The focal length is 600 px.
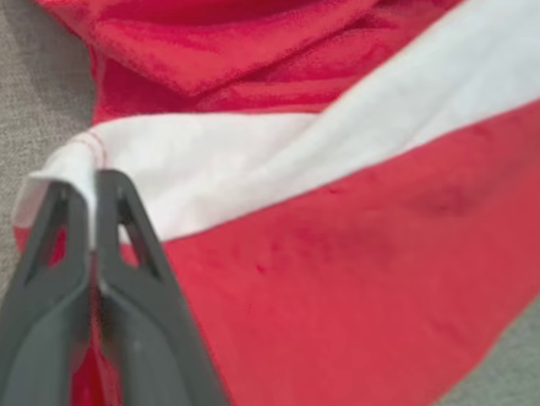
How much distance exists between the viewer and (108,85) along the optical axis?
0.148 m

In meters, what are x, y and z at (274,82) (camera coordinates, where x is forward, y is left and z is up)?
(0.162, -0.001, 0.032)

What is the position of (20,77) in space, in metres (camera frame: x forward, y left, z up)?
(0.153, 0.068, 0.034)

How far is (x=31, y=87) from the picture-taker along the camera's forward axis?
153mm

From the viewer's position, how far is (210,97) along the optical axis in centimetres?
15.2

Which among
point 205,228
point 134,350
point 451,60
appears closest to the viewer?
point 134,350

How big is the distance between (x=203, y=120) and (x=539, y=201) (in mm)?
85

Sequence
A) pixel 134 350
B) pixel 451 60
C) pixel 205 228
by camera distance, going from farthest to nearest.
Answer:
pixel 451 60 > pixel 205 228 > pixel 134 350

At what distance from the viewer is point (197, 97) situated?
151 mm

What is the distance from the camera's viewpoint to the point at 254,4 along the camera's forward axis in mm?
149

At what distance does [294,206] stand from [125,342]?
0.071 metres

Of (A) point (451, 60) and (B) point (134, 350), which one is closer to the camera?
(B) point (134, 350)

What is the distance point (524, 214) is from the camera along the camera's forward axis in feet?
0.530

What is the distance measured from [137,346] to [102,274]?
0.012 meters

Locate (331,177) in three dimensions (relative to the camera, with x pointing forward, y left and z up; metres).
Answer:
(0.142, -0.013, 0.006)

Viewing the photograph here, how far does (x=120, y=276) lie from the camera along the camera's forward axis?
79 mm

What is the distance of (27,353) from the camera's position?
66 mm

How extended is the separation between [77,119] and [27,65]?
0.076 ft

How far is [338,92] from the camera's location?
6.54 inches

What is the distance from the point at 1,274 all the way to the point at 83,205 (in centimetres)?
5.3
